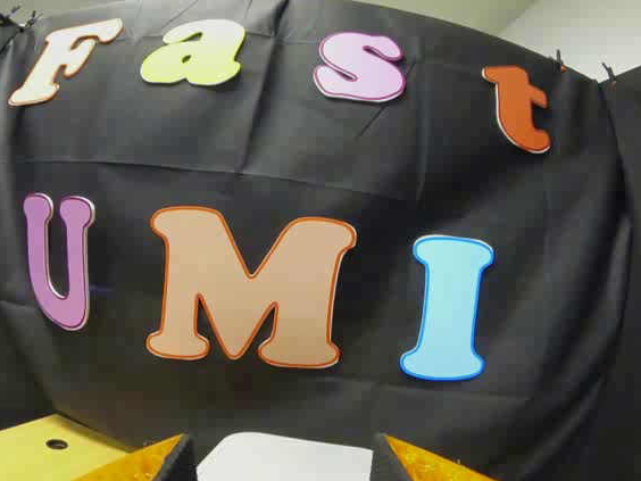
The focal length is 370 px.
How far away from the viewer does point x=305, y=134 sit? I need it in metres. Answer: 0.639 metres
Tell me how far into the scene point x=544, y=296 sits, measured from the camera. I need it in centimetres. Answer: 61.4 centimetres
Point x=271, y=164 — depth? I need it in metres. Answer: 0.620 metres
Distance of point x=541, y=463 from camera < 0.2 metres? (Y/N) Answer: N
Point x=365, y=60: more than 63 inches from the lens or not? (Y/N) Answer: N
